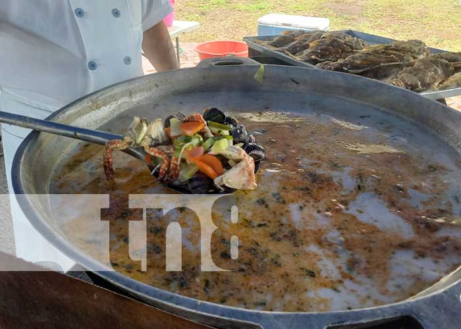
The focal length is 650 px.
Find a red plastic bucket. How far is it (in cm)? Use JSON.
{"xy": [222, 49], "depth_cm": 483.3}
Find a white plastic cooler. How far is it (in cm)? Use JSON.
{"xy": [290, 24], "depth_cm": 465.3}
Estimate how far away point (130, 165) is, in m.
2.20
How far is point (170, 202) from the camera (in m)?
2.05
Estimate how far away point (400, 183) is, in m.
2.11
